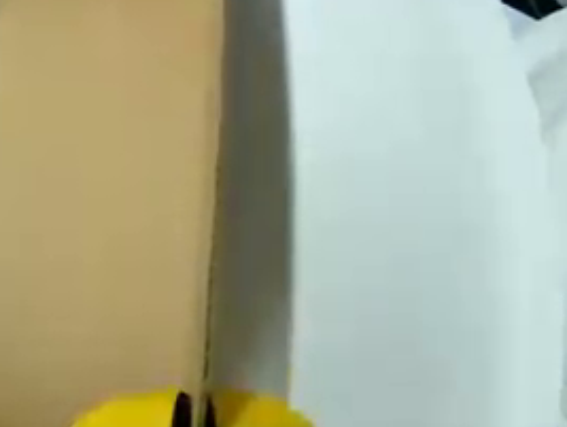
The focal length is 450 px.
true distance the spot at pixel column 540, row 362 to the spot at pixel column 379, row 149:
12.7 centimetres
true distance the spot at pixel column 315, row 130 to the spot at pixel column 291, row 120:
1.1 centimetres
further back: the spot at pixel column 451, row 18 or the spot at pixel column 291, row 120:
The spot at pixel column 451, row 18
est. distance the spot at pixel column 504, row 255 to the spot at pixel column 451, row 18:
13.1 centimetres
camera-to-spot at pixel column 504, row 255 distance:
18.9 centimetres
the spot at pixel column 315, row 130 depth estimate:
18.8 centimetres
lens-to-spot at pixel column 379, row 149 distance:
19.1 centimetres
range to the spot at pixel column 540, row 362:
17.9 centimetres
